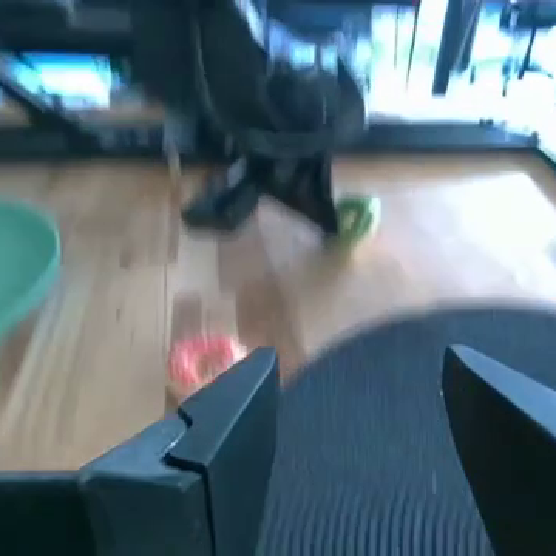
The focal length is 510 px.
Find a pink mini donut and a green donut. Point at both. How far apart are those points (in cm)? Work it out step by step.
Pink mini donut: at (206, 354), depth ≈ 29.6 cm
Green donut: at (360, 207), depth ≈ 43.2 cm
Gap across the image ≈ 14.6 cm
Depth gap = 43.2 - 29.6 = 13.6 cm
Total distance = sqrt(gap across the image^2 + depth gap^2) = sqrt(14.6^2 + 13.6^2) = 20.0 cm
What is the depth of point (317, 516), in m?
0.240
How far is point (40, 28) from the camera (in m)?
0.684
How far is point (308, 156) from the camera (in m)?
0.340
